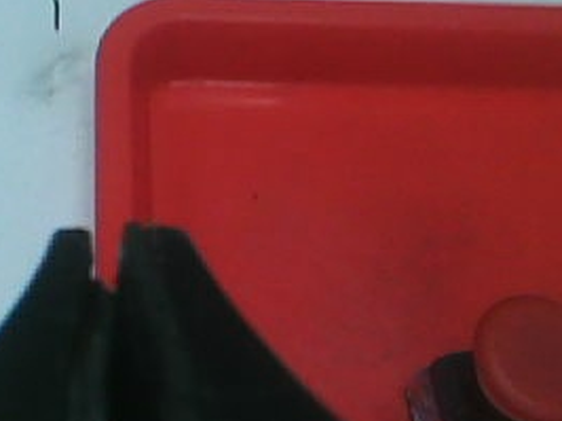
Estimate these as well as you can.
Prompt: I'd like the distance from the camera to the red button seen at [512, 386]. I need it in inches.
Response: Roughly 12.1 in from the viewpoint.

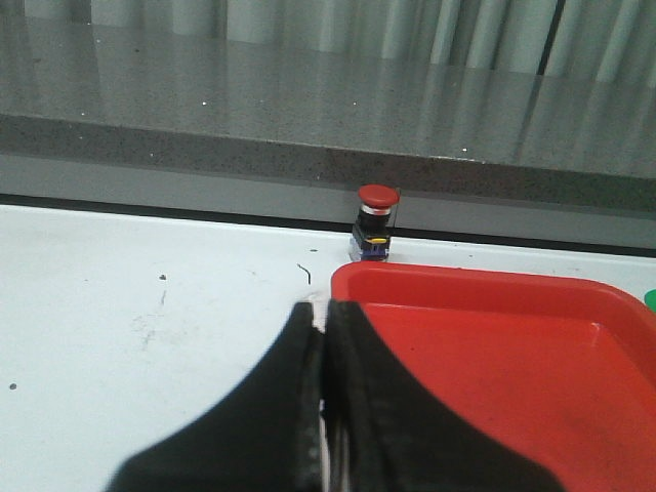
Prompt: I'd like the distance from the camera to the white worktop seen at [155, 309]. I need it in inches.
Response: Roughly 15.7 in from the viewpoint.

